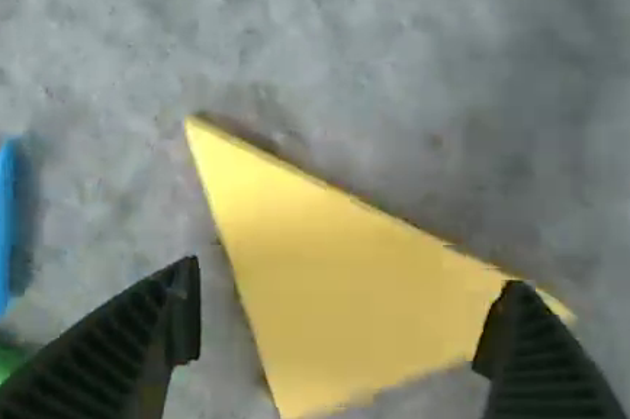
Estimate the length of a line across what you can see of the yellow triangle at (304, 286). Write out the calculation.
Physical size ≈ 4.0 cm
Edge pixels: (264, 367), (350, 196)
Apparent size = √((350 - 264)² + (367 - 196)²) = 191 px
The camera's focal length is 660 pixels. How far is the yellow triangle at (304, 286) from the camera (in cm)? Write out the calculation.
Depth = focal length × physical size / apparent size = 660 × 4.0 / 191 = 13.8 cm
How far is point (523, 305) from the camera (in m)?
0.109
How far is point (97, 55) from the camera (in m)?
0.125
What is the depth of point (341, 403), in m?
0.141
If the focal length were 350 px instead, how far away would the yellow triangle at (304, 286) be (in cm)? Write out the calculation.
Depth = focal length × physical size / apparent size = 350 × 4.0 / 191 = 7.3 cm
